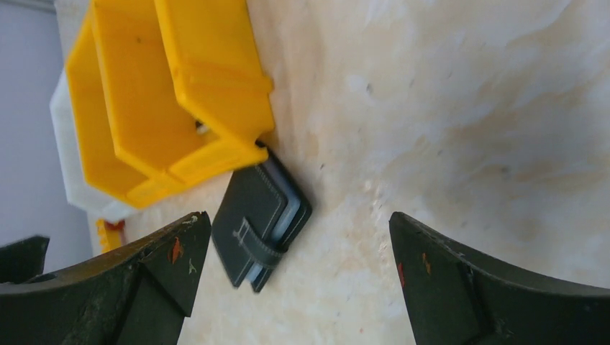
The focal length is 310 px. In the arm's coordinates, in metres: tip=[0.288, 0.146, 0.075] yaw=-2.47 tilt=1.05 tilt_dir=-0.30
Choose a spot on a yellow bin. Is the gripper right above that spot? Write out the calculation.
Yellow bin: at (183, 75)
Spot straight below the gripper: (366, 202)
Offset right in the image ≈ -0.073 m
Offset up in the image ≈ 0.075 m
Image right, in the arm's axes = (cos(yaw), sin(yaw)) = (cos(-2.47), sin(-2.47)) = (-0.783, -0.622)
Image up, in the arm's axes = (-sin(yaw), cos(yaw)) = (0.622, -0.783)
Move = offset right × image right + offset up × image up = -0.073 × (-0.783, -0.622) + 0.075 × (0.622, -0.783) = (0.104, -0.013) m
New position = tip + move = (0.288, 0.146) + (0.104, -0.013) = (0.392, 0.133) m
Distance to move = √(0.104² + (-0.013)²) = 0.105 m
Lined up (within 0.02 m)? 0.105 ≥ 0.02, so no
